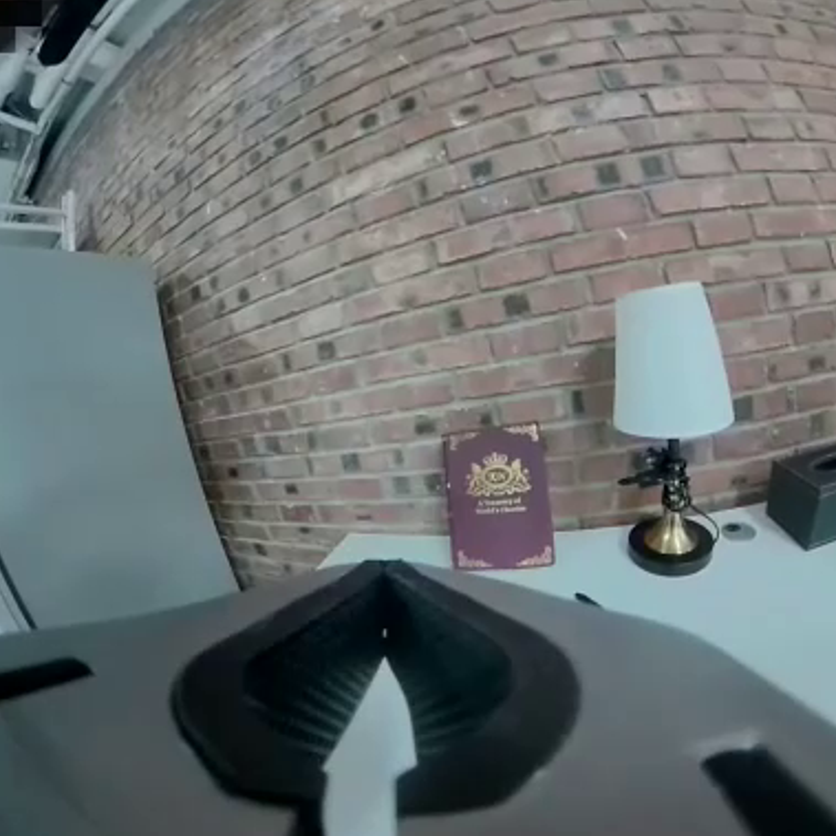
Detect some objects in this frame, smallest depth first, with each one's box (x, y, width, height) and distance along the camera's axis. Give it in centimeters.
1. white table lamp: [613, 282, 122, 294]; 30.7 cm
2. maroon book: [443, 424, 111, 145]; 48.0 cm

